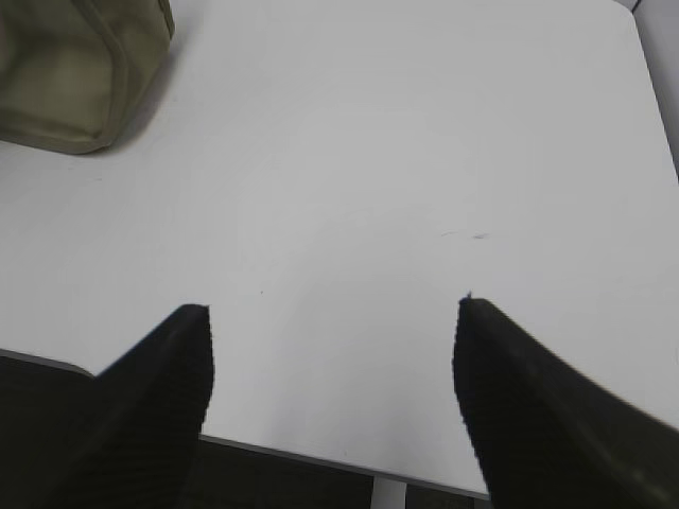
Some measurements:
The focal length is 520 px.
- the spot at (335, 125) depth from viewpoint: 46.6 centimeters.
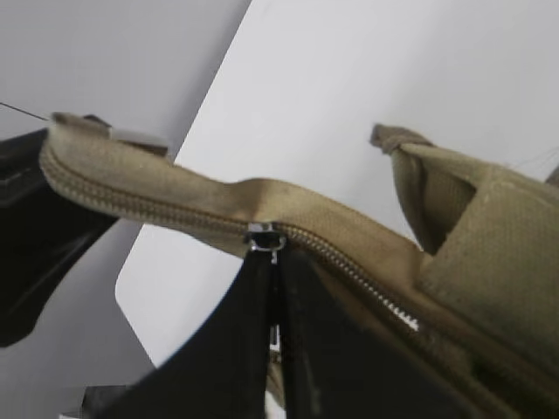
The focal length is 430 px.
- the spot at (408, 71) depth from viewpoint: 35.2 centimeters.
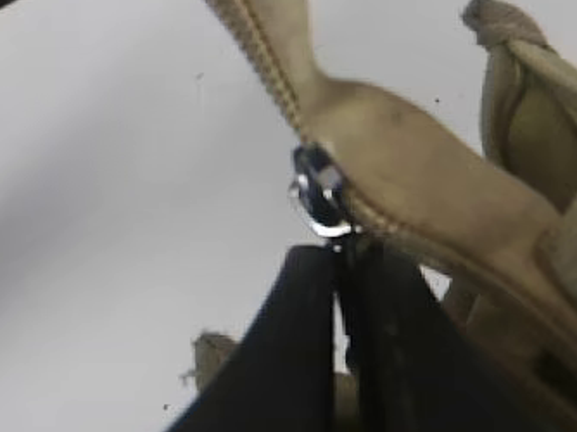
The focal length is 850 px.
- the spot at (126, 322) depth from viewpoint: 40.0 centimeters.
